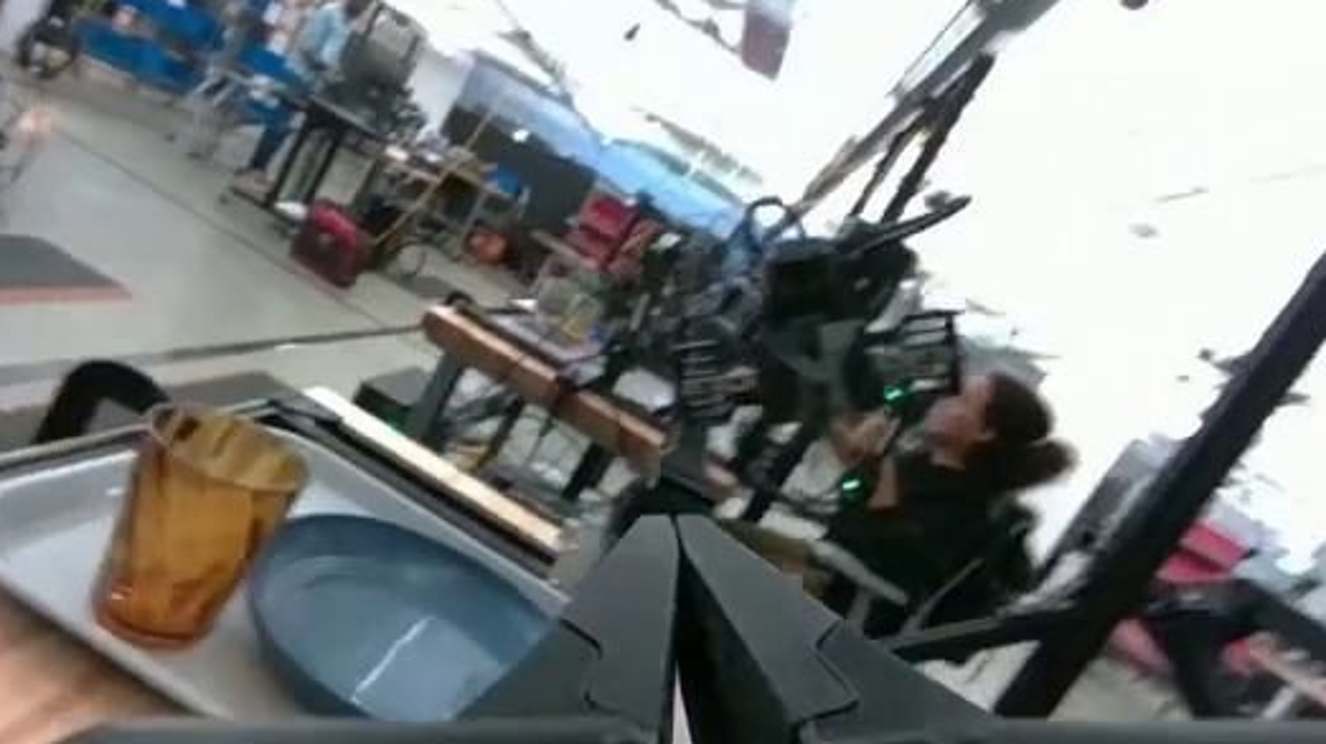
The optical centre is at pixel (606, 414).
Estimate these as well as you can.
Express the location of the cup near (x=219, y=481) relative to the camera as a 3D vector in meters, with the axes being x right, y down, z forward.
(-0.193, 0.034, 0.411)
